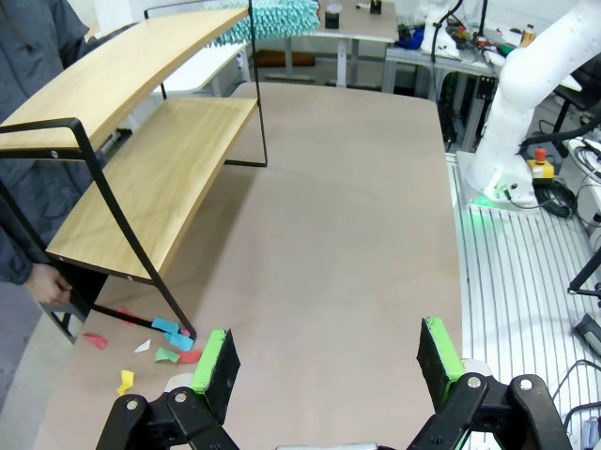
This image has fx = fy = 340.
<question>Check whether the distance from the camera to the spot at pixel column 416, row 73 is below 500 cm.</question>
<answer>yes</answer>
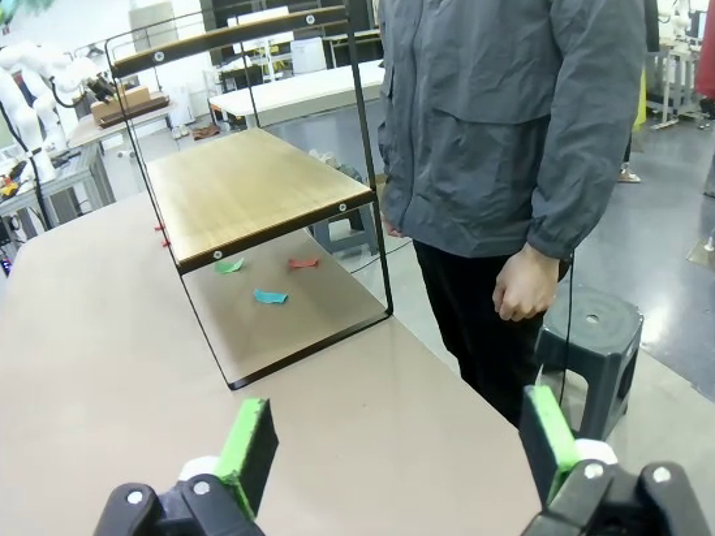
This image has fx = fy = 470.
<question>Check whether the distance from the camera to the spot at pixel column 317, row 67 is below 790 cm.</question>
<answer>yes</answer>
